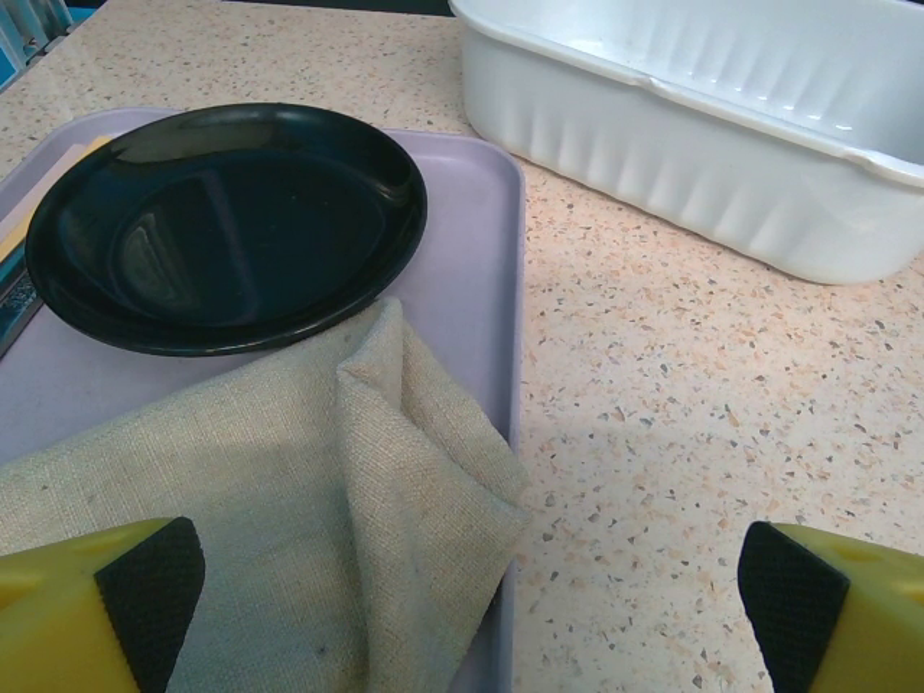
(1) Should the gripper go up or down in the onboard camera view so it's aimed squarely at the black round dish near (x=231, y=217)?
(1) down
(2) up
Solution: (2)
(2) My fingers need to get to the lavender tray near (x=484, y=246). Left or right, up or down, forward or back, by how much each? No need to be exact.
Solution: 5 mm to the right; 1 mm up; 167 mm forward
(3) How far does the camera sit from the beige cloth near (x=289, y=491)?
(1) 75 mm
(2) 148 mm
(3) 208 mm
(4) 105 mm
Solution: (2)
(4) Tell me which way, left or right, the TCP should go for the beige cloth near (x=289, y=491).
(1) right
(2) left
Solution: (2)
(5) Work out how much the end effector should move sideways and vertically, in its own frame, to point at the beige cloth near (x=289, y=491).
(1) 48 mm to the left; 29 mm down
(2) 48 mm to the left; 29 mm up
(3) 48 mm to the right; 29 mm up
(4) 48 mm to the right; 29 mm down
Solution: (1)
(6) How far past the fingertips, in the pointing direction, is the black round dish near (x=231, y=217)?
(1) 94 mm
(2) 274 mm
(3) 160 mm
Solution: (3)
